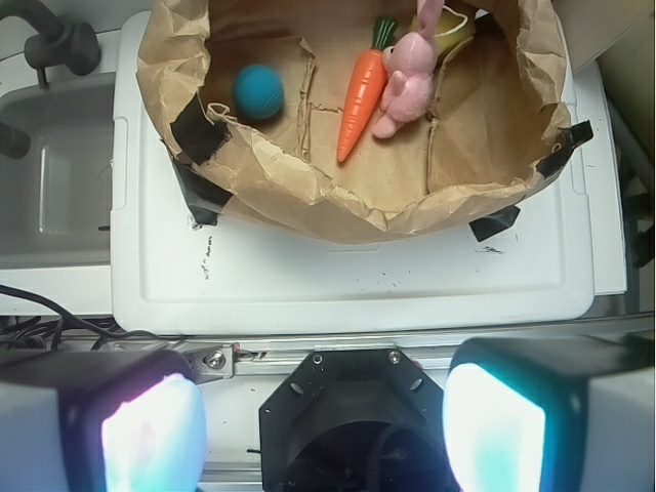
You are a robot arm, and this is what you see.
Query: the blue ball at [257, 91] how wide
Roughly is fine.
Result: 0.04 m
Query: How far into the scene is the blue ball at [257, 91], counting from the camera? Roughly is fine.
Result: 0.26 m
Query: Need the farther of the orange carrot at [359, 99] and the brown paper bag at [308, 195] from the camera.
Result: the orange carrot
Query: Give me the range from the camera to the pink bunny at [408, 76]. Roughly is fine.
Result: 0.25 m
